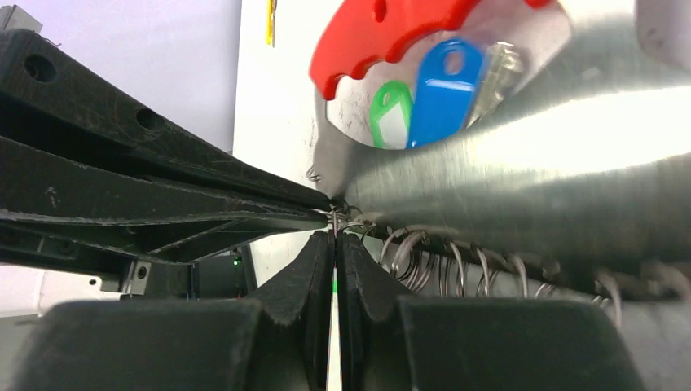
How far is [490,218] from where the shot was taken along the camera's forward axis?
93 mm

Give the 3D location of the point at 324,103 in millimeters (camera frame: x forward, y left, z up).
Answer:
(214, 11, 55)

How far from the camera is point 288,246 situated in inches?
11.85

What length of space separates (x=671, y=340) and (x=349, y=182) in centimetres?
11.4

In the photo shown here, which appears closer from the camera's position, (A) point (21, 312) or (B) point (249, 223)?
(B) point (249, 223)

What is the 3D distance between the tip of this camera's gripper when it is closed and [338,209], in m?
0.02

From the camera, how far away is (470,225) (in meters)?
0.10

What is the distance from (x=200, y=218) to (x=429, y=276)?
0.09 m

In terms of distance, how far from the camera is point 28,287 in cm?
36.6

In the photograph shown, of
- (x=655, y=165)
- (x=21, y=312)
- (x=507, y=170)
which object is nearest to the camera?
(x=655, y=165)

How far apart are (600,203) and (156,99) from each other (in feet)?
2.17

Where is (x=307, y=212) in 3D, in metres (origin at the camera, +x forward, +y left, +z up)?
(0.152, 0.015, -0.007)

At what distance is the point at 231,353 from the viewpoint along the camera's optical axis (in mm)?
34

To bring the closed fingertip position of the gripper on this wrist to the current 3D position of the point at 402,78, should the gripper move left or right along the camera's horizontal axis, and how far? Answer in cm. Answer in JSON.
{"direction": "right", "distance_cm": 2.6}

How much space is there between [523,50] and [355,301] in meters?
0.07

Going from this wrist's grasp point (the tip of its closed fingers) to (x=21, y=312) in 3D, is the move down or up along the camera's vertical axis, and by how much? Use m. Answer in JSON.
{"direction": "down", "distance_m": 0.104}

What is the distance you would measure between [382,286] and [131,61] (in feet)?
2.03

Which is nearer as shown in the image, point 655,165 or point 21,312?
point 655,165

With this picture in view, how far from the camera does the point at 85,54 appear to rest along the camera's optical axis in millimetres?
522

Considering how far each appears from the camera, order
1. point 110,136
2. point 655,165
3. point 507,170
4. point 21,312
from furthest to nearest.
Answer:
point 21,312, point 110,136, point 507,170, point 655,165

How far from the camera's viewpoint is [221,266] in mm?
482

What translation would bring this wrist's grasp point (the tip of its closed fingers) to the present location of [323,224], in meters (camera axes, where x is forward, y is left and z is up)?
(0.008, 0.006, 0.005)

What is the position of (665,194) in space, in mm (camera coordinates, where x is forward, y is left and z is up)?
(61, -56, 0)

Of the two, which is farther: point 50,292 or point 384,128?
point 50,292

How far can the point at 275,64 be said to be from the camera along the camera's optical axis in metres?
0.34

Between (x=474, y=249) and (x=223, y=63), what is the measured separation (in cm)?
59.9

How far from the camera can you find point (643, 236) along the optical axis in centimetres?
6.4
